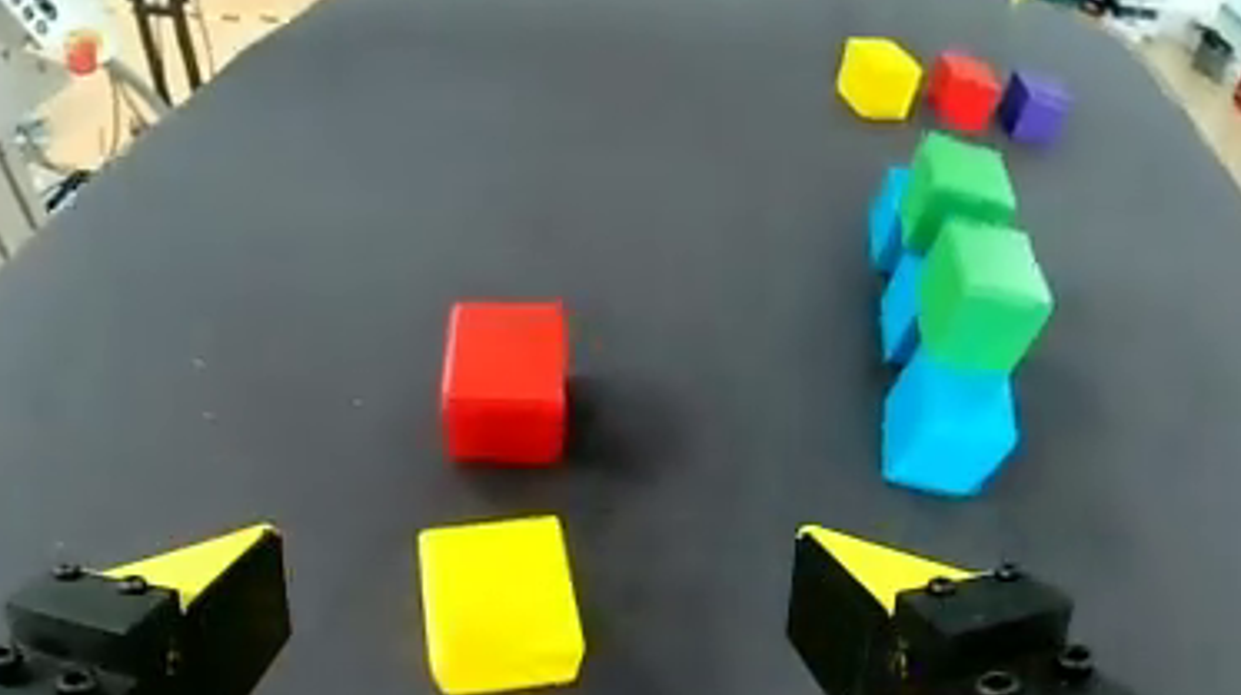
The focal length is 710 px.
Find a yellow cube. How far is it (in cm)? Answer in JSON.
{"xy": [500, 613], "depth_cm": 12.4}
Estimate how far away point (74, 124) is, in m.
1.731
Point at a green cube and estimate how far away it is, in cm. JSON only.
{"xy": [983, 284], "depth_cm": 15.7}
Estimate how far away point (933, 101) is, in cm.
34.7
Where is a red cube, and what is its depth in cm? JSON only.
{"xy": [500, 390], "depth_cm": 16.4}
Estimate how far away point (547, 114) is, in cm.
30.9
